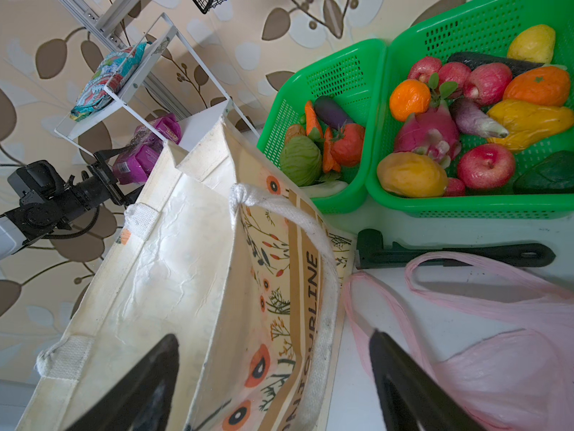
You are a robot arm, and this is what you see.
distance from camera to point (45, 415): 20.9 cm.
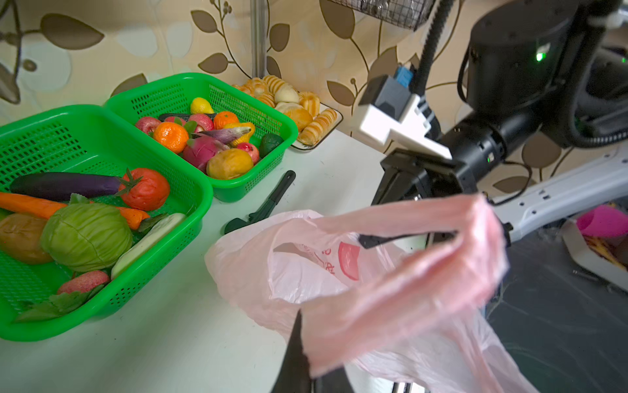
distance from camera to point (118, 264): 31.5 cm.
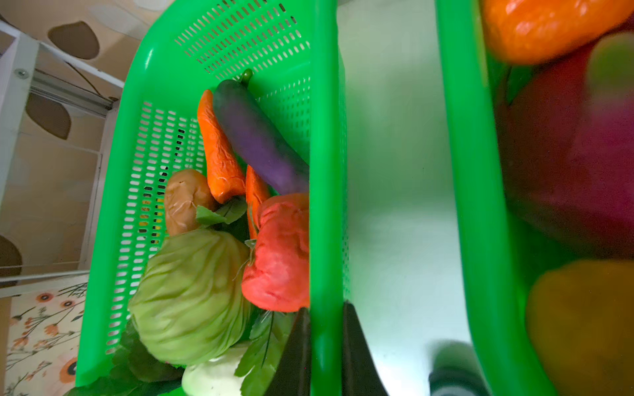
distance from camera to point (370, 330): 18.7 cm.
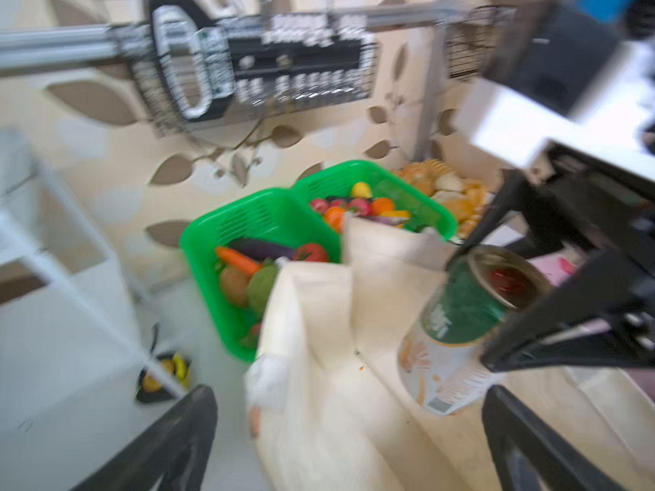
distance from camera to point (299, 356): 26.4 cm.
